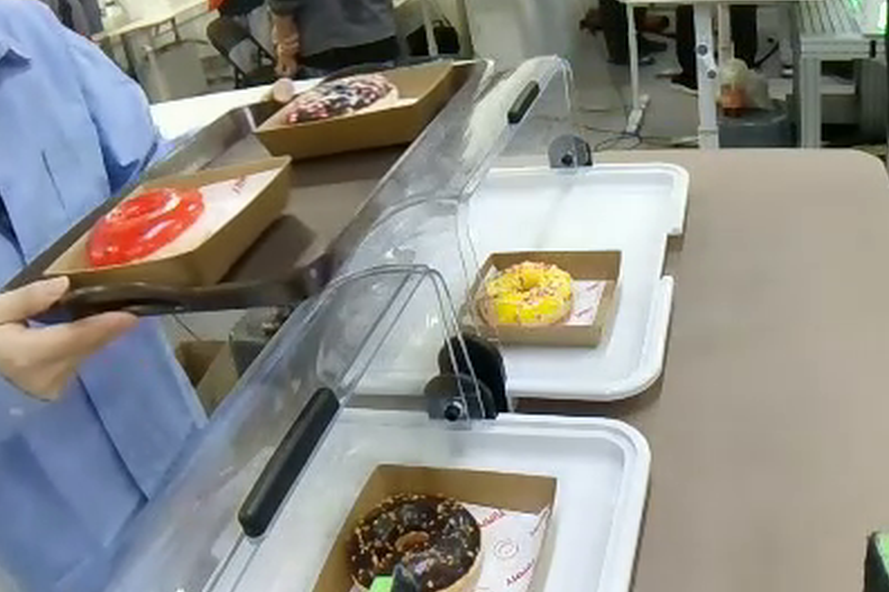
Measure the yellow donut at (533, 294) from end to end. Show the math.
True span ≈ 8.6 cm
Edges: (483, 294), (573, 294)
Span in pixels = 573 − 483 = 90 px
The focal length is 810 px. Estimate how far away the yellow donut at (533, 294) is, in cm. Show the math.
Distance from the camera = focal length × true span / span in pixels = 810 × 8.6 / 90 = 77.4 cm
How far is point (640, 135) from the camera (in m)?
4.016
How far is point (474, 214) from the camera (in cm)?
99.4
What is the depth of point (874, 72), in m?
2.845
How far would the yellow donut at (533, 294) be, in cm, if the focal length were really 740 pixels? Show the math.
Distance from the camera = focal length × true span / span in pixels = 740 × 8.6 / 90 = 70.7 cm
